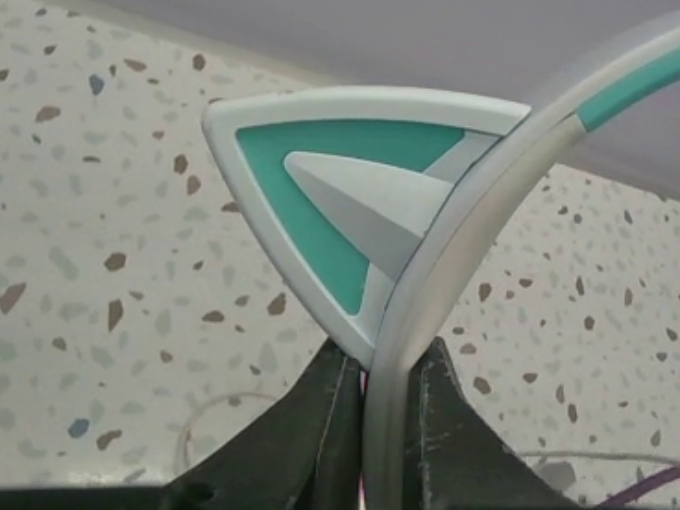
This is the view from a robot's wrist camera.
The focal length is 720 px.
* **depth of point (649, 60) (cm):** 10.3
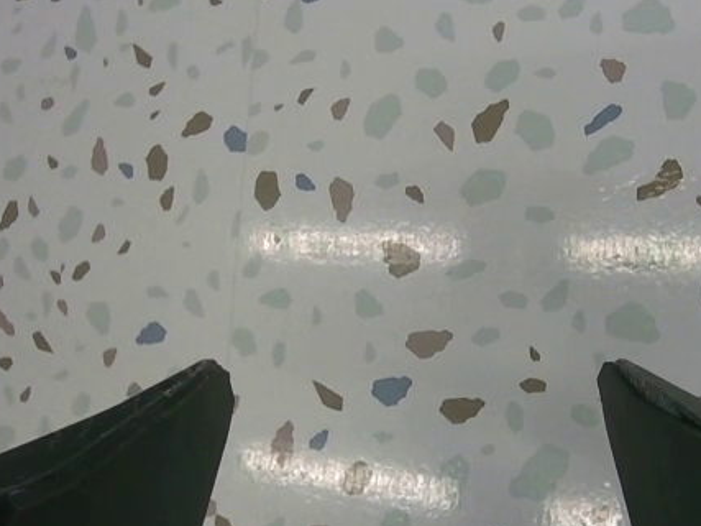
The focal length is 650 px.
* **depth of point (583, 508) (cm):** 23.4
